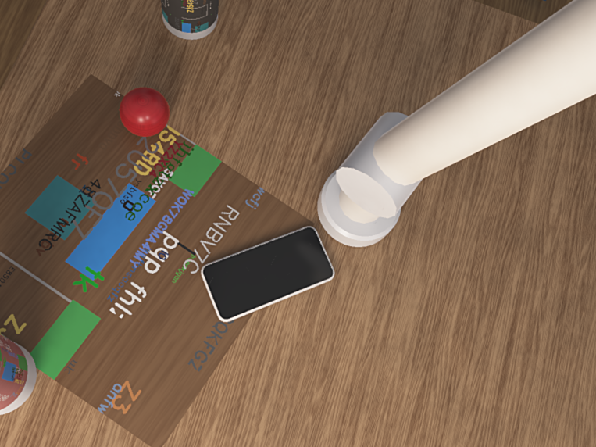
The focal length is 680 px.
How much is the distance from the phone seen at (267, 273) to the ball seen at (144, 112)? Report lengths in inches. 9.0 inches.
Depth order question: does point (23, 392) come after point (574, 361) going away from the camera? No.
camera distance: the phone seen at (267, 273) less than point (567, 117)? Yes.
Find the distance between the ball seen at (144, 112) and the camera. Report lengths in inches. 29.8 inches.
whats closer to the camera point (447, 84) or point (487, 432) Point (487, 432).
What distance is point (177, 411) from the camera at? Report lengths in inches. 28.3 inches.
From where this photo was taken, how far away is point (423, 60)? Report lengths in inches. 35.2 inches.
